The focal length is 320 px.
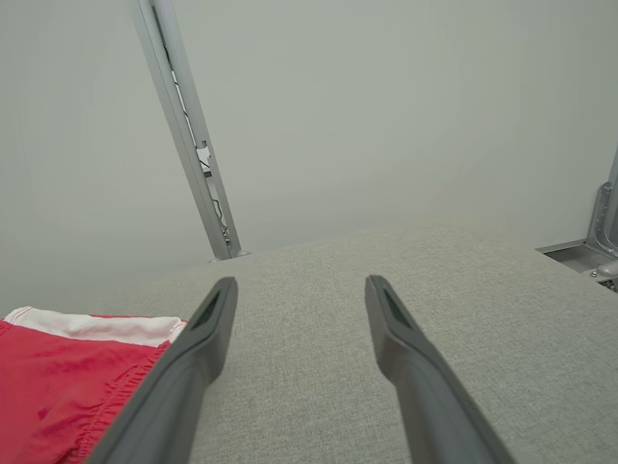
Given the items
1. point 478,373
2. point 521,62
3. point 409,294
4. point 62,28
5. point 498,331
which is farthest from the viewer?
point 521,62

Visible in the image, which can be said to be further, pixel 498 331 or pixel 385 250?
pixel 385 250

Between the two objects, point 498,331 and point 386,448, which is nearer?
point 386,448

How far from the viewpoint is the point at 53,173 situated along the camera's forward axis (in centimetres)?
61.0

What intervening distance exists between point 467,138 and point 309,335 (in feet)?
2.148

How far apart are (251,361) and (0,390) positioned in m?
0.214

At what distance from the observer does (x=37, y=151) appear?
0.589 meters

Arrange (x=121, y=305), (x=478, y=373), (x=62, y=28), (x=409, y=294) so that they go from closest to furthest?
(x=478, y=373) < (x=409, y=294) < (x=121, y=305) < (x=62, y=28)

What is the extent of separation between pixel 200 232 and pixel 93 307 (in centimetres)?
35.0

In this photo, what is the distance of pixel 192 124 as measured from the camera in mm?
630

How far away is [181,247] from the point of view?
2.372ft

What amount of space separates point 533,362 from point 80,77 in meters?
0.758

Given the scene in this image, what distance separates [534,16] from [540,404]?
30.50 inches

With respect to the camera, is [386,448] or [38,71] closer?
[386,448]

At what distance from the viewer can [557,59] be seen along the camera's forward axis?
689 mm

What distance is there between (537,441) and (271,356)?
178 millimetres

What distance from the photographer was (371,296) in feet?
0.331

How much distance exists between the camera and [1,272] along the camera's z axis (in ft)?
2.190

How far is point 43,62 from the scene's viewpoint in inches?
20.98

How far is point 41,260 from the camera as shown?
67.4 centimetres

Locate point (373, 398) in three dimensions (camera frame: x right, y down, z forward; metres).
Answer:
(0.042, 0.110, 0.213)

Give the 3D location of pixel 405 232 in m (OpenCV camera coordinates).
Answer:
(0.135, 0.001, 0.455)

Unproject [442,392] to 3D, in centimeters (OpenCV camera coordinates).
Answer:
(2.7, 3.3, 6.6)
